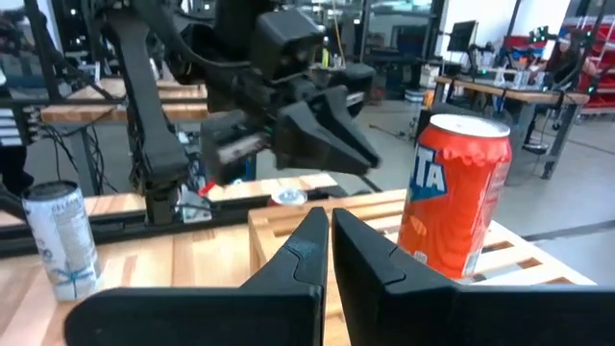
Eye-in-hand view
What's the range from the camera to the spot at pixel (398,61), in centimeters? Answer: From the viewpoint of this photo, the spot at pixel (398,61) is 531.8 centimeters away.
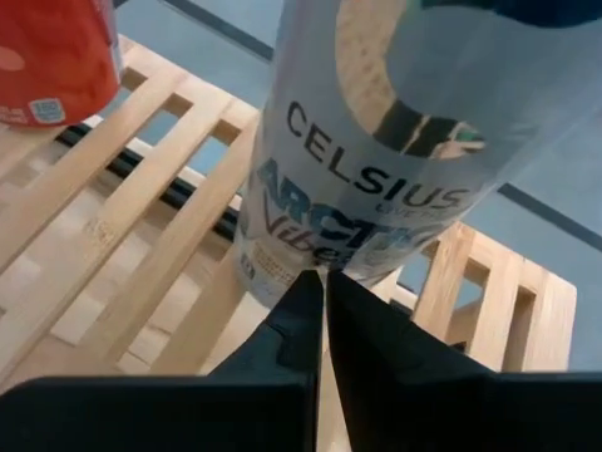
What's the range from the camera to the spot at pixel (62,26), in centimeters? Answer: From the viewpoint of this photo, the spot at pixel (62,26) is 13.4 centimeters away.
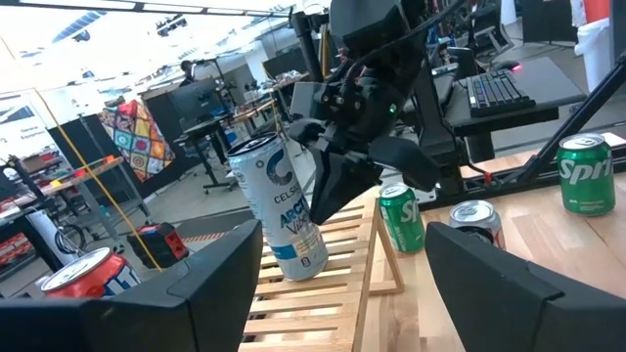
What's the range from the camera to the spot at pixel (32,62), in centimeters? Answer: From the viewpoint of this photo, the spot at pixel (32,62) is 432.9 centimeters away.
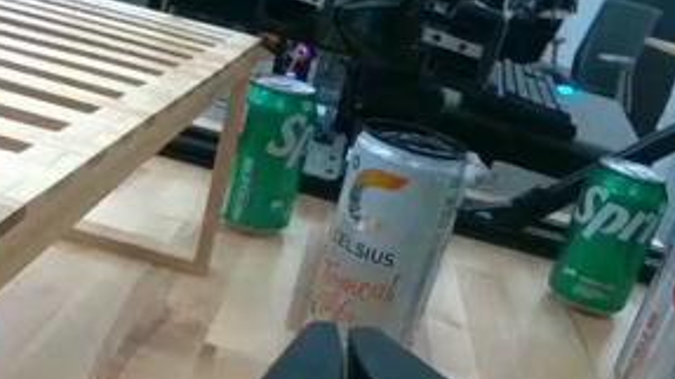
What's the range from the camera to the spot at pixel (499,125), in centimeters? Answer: From the viewpoint of this photo, the spot at pixel (499,125) is 106.7 centimeters away.
